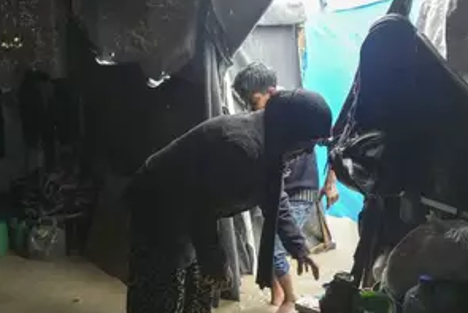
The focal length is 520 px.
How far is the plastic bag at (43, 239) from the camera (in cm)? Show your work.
Edge pixels: (26, 239), (65, 239)
Physical size ≈ 27.7 cm
Size in the image = 65 - 26 = 39 px
Depth = focal length × physical size / size in the image = 520 × 27.7 / 39 = 369.3 cm
